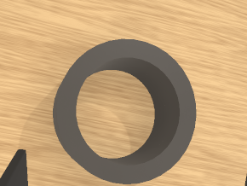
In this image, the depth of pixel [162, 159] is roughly 22.0 cm.
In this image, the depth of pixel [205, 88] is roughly 29.0 cm.
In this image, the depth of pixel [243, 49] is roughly 30.5 cm.
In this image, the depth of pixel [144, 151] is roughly 24.9 cm.
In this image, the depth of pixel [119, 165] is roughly 21.1 cm.
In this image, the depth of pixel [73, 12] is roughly 26.3 cm.
